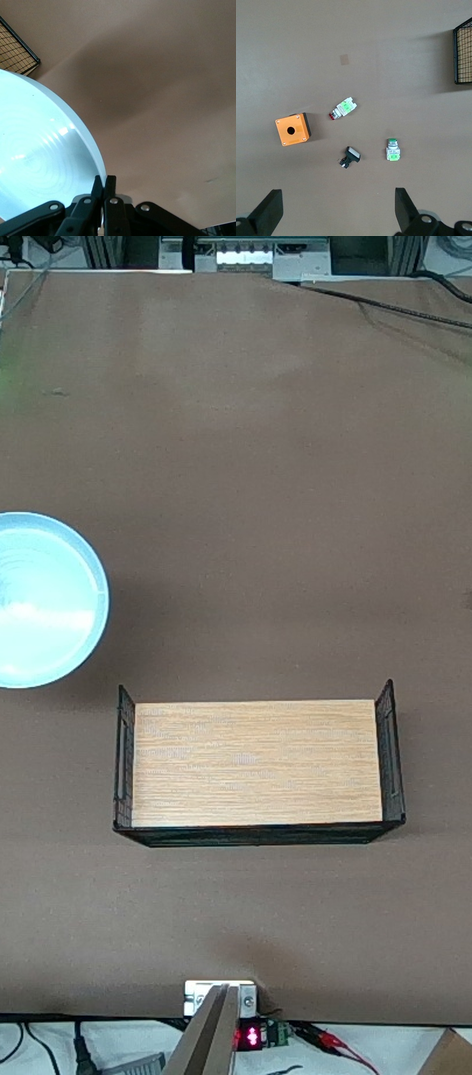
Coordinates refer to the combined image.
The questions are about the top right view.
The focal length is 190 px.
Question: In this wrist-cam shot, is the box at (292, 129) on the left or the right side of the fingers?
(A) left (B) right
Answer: A

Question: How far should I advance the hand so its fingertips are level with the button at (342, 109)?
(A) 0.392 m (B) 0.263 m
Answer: A

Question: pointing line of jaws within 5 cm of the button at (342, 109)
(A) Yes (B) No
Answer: B

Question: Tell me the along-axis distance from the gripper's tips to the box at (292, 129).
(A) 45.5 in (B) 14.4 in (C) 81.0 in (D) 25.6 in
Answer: B

